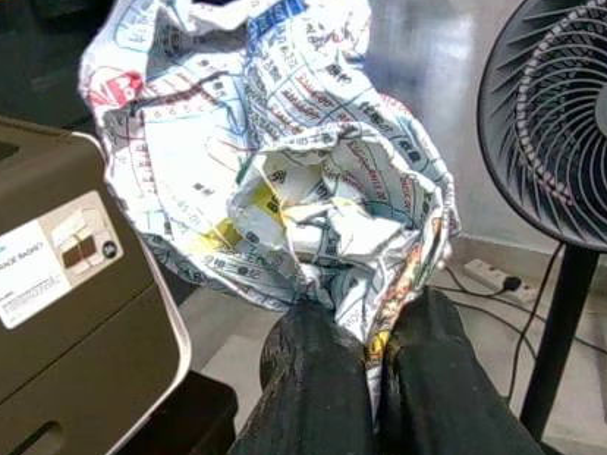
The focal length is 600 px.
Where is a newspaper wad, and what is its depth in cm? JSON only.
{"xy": [280, 184], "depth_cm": 9.2}
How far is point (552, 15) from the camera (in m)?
0.492
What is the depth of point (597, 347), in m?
1.213
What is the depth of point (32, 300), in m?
0.354
